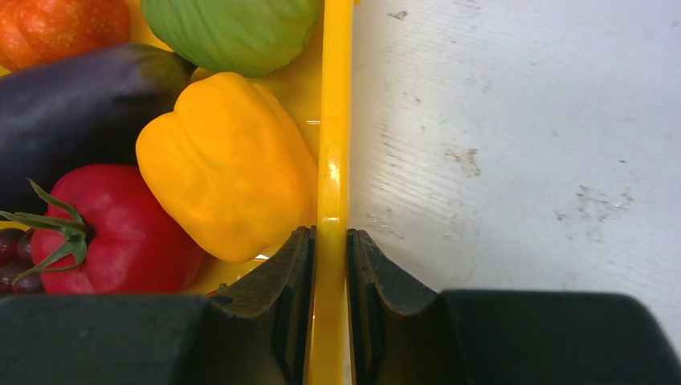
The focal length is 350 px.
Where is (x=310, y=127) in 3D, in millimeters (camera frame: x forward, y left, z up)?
(197, 16, 37)

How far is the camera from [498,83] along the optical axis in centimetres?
19.4

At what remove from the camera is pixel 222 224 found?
0.503ft

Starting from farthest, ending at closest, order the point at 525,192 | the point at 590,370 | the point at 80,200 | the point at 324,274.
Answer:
the point at 525,192 → the point at 80,200 → the point at 324,274 → the point at 590,370

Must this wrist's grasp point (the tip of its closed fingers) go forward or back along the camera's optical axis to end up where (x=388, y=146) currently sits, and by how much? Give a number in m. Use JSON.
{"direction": "forward", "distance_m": 0.053}

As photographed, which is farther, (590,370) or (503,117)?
(503,117)

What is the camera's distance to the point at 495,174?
7.52 inches

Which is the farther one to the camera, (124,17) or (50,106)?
(124,17)

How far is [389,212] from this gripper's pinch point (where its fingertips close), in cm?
6.0

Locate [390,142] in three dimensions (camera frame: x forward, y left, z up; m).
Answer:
(0.203, -0.031, 0.029)

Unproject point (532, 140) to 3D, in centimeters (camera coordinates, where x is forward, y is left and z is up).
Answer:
(18.9, -10.6, 2.8)

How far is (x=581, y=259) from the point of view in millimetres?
180

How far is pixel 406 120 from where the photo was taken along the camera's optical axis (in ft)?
0.663

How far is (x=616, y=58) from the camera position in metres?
0.184

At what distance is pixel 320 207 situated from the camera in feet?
0.479

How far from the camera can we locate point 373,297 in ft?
0.247

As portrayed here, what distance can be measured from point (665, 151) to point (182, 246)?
0.250 meters

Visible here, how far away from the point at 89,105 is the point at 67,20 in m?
0.058

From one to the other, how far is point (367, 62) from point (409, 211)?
92mm

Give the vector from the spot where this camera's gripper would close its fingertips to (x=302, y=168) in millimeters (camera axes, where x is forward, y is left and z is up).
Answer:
(14, 14, 29)

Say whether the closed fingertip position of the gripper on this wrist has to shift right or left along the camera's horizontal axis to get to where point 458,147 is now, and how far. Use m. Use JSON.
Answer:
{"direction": "right", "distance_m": 0.071}

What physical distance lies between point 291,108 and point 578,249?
17.3cm

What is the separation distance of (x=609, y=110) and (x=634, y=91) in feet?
0.052

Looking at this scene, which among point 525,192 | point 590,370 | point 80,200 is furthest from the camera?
point 525,192

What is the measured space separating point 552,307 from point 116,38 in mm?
249

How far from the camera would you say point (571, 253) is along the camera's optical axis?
0.181m
